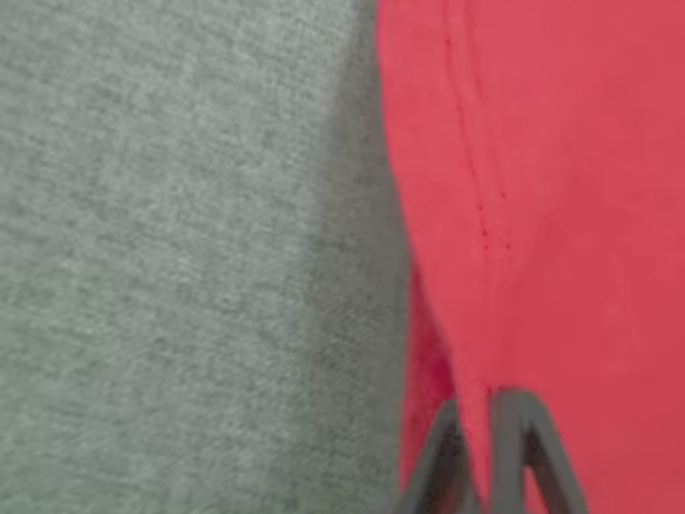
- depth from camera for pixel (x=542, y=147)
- 159 millimetres
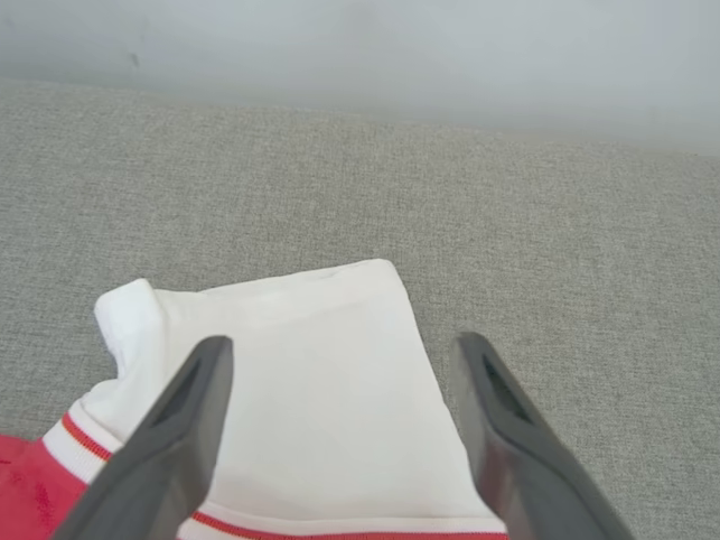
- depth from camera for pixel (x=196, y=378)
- 95 millimetres
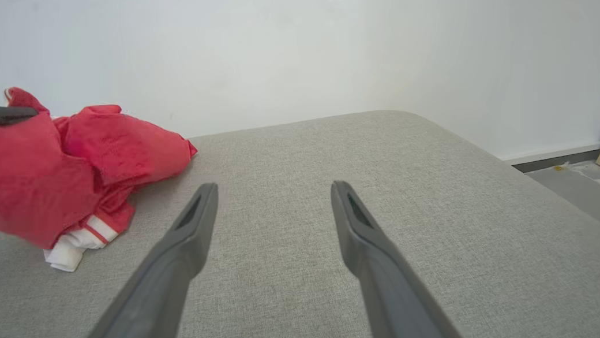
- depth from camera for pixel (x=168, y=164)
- 291 millimetres
